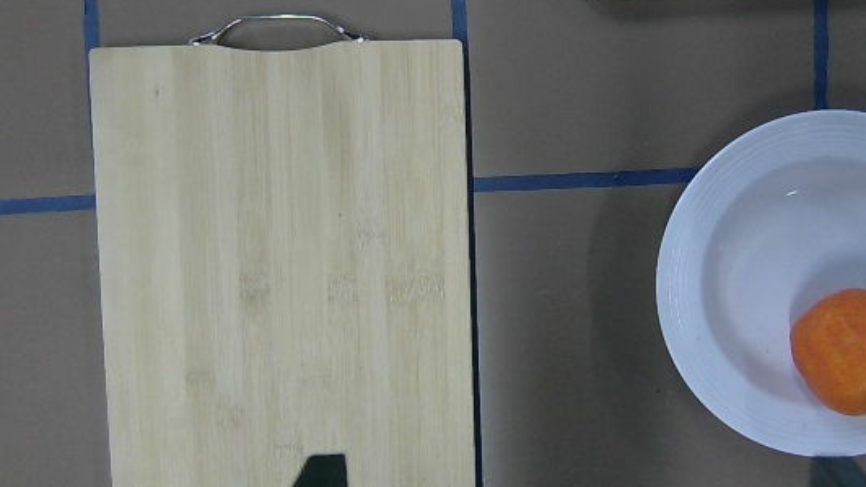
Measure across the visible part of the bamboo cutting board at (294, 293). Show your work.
True size: about 24.0 cm
Edges: (103, 299), (470, 288)
Apparent size = sqrt((470 - 103)^2 + (299 - 288)^2) = 367 px
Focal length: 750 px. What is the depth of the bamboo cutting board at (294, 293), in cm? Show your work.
Distance = focal length * true size / apparent size = 750 * 24.0 / 367 = 49.0 cm
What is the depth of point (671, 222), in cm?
47.7
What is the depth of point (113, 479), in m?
0.502
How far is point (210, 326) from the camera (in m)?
0.496
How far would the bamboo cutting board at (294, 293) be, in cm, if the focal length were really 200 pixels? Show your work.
Distance = focal length * true size / apparent size = 200 * 24.0 / 367 = 13.1 cm
